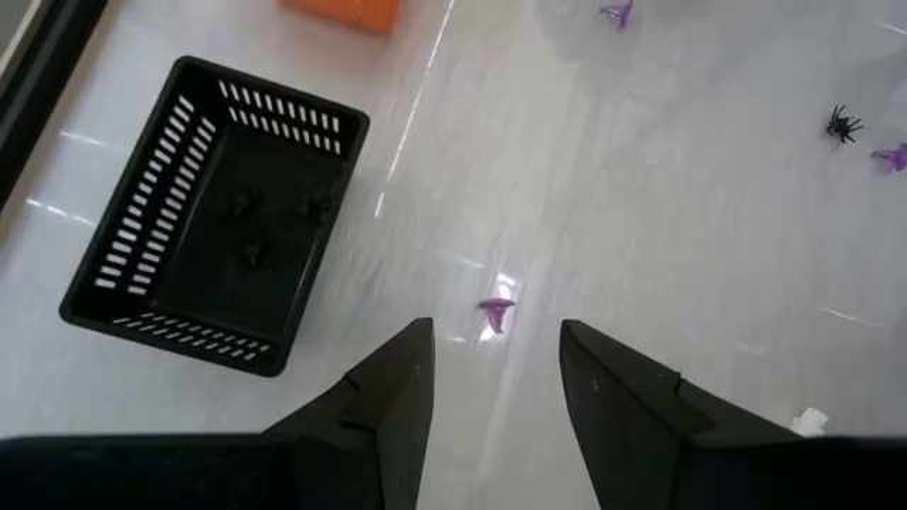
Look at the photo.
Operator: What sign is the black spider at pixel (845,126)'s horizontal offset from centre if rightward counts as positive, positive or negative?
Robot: positive
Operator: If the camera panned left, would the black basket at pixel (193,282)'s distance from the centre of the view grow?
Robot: no
